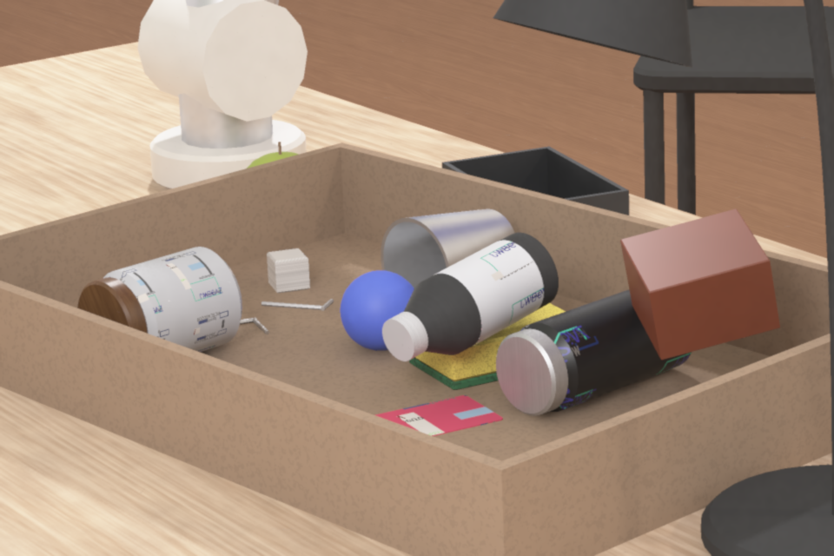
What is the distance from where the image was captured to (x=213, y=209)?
6.829 feet

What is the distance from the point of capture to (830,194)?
1487 millimetres

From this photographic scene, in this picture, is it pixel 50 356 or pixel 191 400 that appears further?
pixel 50 356

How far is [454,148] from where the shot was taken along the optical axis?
2425 mm

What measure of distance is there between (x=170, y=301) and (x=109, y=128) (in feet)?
2.35

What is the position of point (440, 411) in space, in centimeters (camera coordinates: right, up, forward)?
(1.6, -8.8, 178.2)

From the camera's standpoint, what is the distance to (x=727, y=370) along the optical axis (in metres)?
1.84

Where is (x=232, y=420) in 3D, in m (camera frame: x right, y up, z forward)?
(-0.115, -0.088, 1.674)

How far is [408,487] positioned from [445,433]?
191 millimetres

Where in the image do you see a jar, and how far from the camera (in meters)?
(578,356), 1.747 meters

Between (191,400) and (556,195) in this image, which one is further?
(556,195)

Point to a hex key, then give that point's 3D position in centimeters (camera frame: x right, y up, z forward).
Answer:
(298,305), at (-8.8, -2.0, 200.0)

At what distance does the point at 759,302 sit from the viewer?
1.72 meters

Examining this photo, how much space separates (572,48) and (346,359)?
3952mm

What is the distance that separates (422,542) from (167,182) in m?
0.83

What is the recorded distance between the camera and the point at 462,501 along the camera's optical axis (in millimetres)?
1523

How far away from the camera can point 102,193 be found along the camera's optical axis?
2.33 meters

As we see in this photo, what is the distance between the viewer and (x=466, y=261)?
180.6 cm
